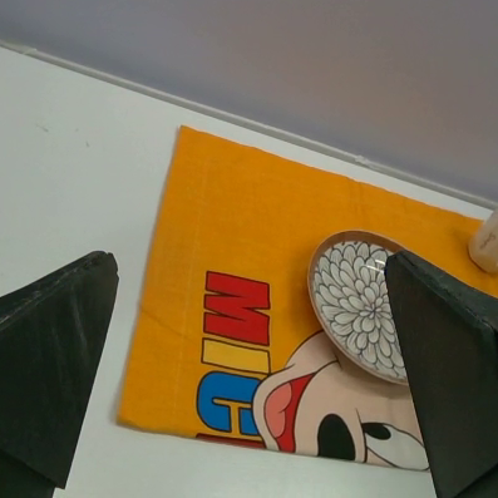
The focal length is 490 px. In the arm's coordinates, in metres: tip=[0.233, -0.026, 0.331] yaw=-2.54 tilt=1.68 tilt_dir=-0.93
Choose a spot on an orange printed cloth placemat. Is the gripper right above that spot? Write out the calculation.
Orange printed cloth placemat: pixel (235, 365)
Spot straight below the gripper: below the image
Gap right in the image ≈ 0.098 m
Gap up in the image ≈ 0.138 m
Image right, in the arm's axes = (cos(yaw), sin(yaw)) = (cos(-2.54), sin(-2.54)) = (-0.824, -0.566)
Image up, in the arm's axes = (-sin(yaw), cos(yaw)) = (0.566, -0.824)
Move = gap right × image right + gap up × image up = 0.098 × (-0.824, -0.566) + 0.138 × (0.566, -0.824) = (-0.003, -0.169) m
New position = tip + move = (0.233, -0.026) + (-0.003, -0.169) = (0.230, -0.195) m
Distance to move = √((-0.003)² + (-0.169)²) = 0.169 m
Lined up (within 0.02 m)? 0.169 ≥ 0.02, so no
